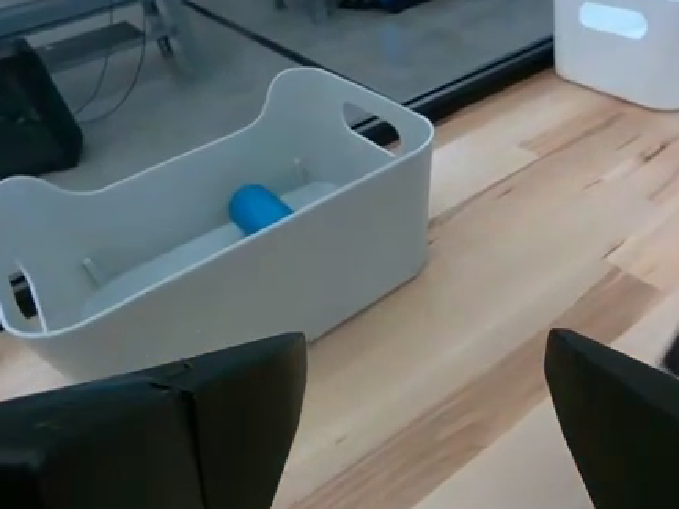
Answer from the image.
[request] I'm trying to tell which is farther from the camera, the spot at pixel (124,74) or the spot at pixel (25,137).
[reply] The farther one is the spot at pixel (124,74).
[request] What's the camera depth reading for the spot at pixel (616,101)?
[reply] 39.2 centimeters.
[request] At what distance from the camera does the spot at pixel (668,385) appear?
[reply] I'd say 7.3 centimeters.
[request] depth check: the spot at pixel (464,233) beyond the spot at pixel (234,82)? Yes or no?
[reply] no
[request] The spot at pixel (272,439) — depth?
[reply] Depth: 8.7 centimeters.
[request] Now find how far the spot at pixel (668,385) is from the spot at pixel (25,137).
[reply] Looks like 258.2 centimeters.
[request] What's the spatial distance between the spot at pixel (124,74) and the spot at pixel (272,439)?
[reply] Somewhere around 326.1 centimeters.
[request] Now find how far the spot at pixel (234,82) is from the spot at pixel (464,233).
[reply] It comes to 257.2 centimeters.
